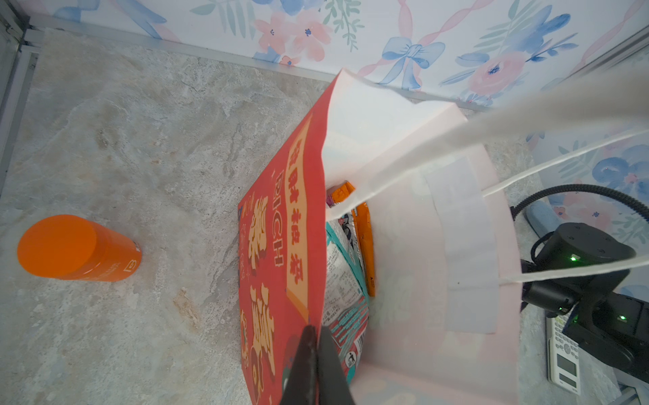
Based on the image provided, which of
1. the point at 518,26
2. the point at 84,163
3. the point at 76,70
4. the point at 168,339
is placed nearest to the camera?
the point at 168,339

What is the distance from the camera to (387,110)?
0.507 feet

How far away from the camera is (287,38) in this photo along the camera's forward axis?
1.441 ft

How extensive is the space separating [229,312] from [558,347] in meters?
0.676

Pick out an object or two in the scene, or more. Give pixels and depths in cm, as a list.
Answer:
- orange packet (365,238): 27.6 cm
- teal packet (344,280): 22.7 cm
- orange bottle (73,249): 19.5 cm
- white calculator (563,361): 47.9 cm

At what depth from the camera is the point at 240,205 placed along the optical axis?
0.327m

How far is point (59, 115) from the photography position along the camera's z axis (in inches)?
12.30

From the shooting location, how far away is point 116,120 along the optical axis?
1.096 ft

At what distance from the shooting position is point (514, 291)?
167mm

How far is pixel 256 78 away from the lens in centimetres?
43.3

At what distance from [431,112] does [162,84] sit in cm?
41.4

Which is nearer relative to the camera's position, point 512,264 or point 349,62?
point 512,264

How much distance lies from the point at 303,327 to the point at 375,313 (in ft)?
0.623

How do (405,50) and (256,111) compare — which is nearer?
(256,111)

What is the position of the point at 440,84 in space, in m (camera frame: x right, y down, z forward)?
(0.318, -0.302, 0.599)

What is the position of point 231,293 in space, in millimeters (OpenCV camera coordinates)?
(-124, 115, 320)

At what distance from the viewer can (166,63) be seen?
1.259 ft

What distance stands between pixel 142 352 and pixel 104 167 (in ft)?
0.769
